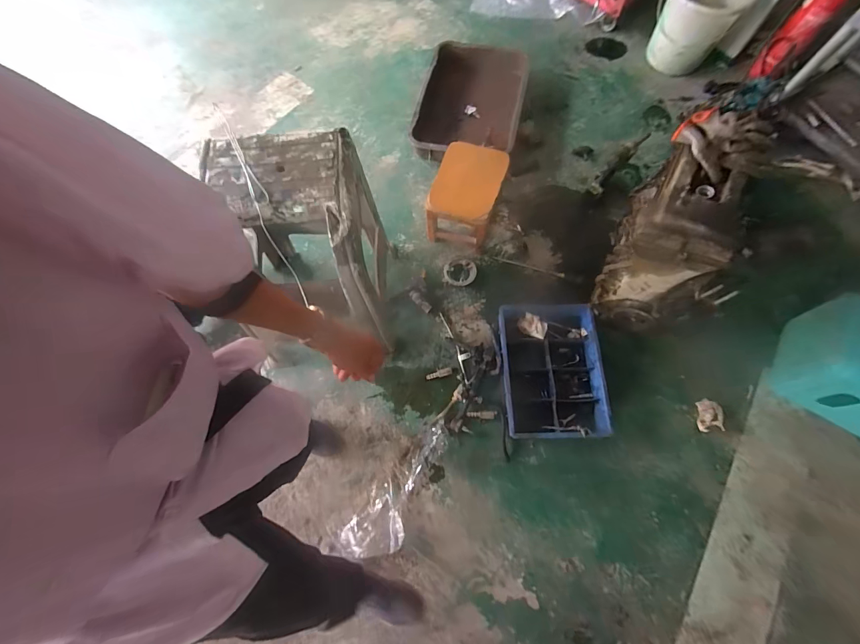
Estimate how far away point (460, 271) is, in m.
1.418
